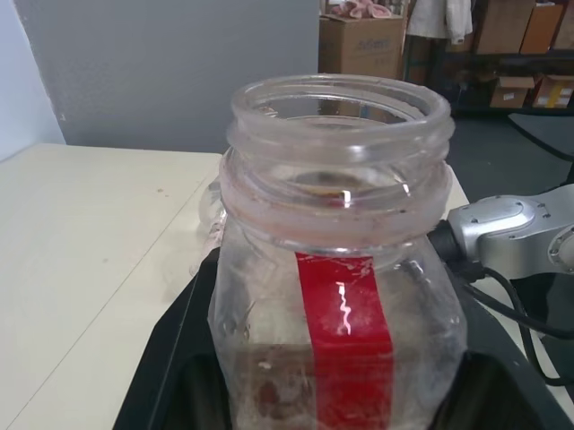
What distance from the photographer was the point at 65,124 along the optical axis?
81.8cm

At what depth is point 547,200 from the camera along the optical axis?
0.27m

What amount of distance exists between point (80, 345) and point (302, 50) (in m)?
0.59

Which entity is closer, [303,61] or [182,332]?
[182,332]

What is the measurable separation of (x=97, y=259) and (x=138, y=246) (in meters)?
0.05

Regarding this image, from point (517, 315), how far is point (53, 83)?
921 mm

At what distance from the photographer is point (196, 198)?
1.692 ft

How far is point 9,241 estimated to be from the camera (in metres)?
0.43

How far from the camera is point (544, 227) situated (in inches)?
9.78

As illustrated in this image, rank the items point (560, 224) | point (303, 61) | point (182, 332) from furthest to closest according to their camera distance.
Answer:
point (303, 61), point (560, 224), point (182, 332)

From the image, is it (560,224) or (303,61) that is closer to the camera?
(560,224)

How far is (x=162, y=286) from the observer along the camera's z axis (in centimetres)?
36.0

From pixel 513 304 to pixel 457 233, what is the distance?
0.07 meters

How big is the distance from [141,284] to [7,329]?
0.12 metres

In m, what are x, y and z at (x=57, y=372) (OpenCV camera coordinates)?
(-0.186, 0.125, 0.278)

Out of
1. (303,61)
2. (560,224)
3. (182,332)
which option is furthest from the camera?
(303,61)

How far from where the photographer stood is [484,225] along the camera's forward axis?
0.26 meters

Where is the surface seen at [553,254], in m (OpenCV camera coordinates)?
(0.190, 0.028, 0.252)

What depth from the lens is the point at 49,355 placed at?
291mm

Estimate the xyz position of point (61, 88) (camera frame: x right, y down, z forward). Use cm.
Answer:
(-50.1, -28.2, 76.1)

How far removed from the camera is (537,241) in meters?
0.25
